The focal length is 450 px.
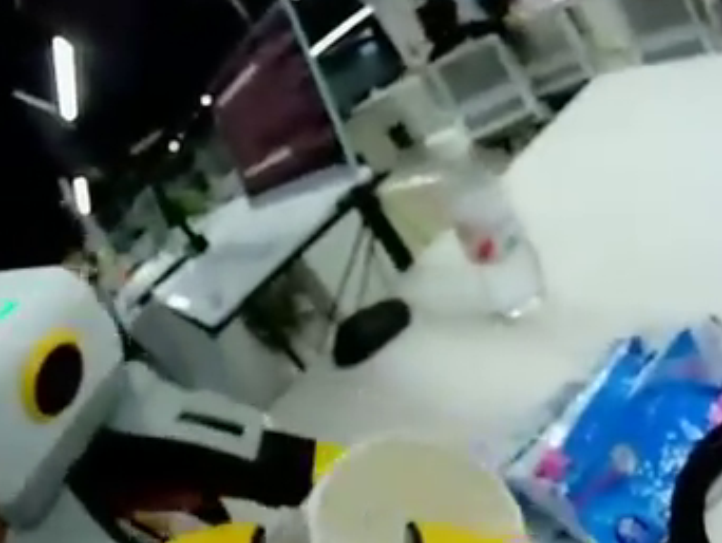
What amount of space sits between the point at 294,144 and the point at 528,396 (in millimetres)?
432

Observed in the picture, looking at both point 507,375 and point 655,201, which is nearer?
point 507,375

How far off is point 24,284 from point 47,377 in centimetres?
2.9

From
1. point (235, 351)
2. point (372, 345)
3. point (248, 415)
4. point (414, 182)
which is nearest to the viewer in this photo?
point (248, 415)

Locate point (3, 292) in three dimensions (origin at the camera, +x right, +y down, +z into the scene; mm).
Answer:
(-101, 3, 97)

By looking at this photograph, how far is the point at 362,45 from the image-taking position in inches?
165.49

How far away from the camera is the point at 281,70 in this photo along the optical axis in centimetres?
52.2

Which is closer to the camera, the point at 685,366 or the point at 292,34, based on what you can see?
the point at 685,366

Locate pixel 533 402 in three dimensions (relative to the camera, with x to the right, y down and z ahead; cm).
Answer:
(12.6, 9.1, 29.7)

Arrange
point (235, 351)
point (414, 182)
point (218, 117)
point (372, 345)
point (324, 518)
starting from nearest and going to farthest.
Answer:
point (324, 518) < point (372, 345) < point (218, 117) < point (235, 351) < point (414, 182)

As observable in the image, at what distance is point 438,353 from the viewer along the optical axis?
0.410 m

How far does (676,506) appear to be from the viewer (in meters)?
0.162

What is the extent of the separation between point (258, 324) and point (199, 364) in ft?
1.021

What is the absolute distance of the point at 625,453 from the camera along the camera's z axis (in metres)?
0.195

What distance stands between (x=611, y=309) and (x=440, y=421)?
0.169 metres

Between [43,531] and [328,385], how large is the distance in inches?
14.86

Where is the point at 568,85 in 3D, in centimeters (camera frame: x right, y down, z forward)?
(137.7, -124.8, 255.7)

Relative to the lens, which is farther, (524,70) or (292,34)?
(524,70)

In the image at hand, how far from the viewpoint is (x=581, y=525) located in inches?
6.88

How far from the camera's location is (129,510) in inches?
5.55

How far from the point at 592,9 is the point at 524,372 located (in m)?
3.675

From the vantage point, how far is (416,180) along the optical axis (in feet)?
12.328

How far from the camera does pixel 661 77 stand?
718 mm
